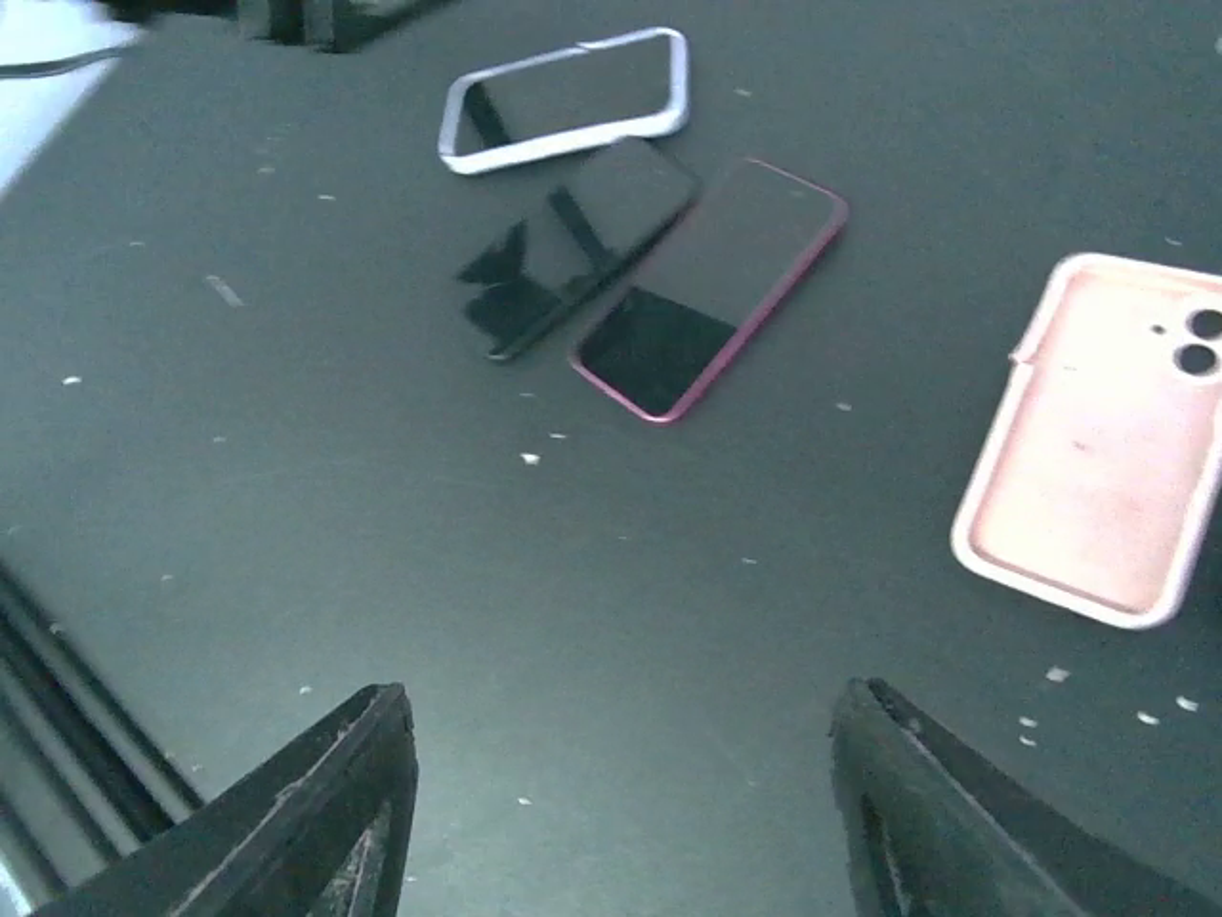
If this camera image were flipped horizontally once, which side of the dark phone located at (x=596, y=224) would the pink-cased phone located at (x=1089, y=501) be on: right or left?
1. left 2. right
1
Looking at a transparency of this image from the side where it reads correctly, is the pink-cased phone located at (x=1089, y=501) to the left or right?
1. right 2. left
1
